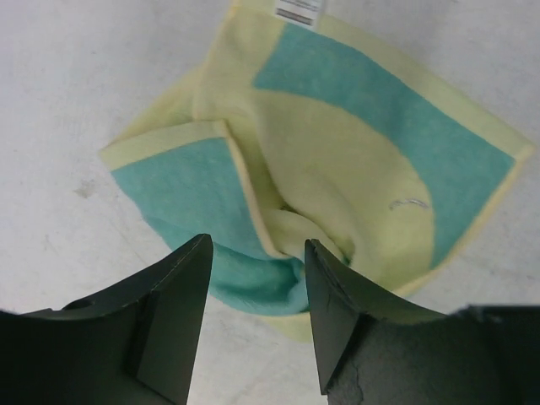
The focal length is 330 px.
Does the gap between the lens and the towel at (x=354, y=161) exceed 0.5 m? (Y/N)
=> N
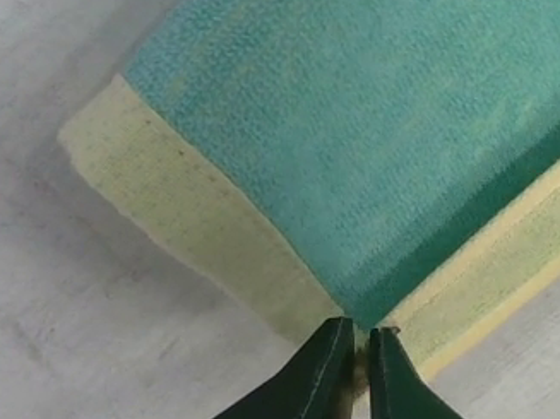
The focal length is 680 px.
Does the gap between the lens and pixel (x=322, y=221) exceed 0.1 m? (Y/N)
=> Y
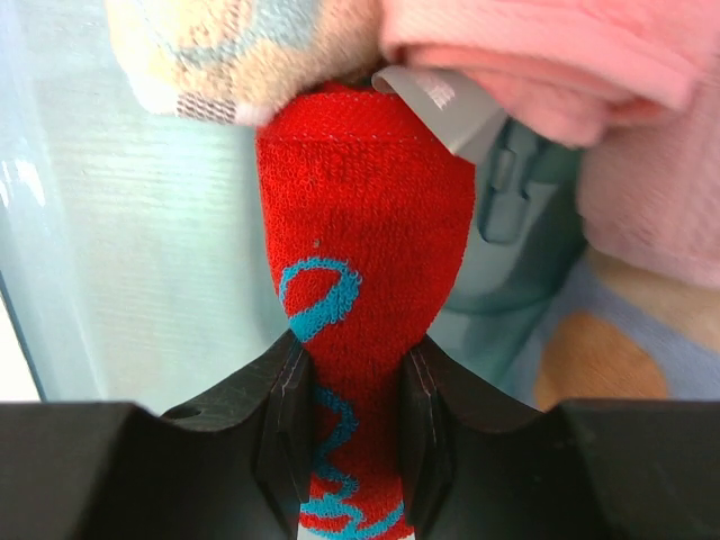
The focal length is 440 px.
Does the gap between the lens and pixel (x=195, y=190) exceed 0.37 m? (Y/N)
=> N
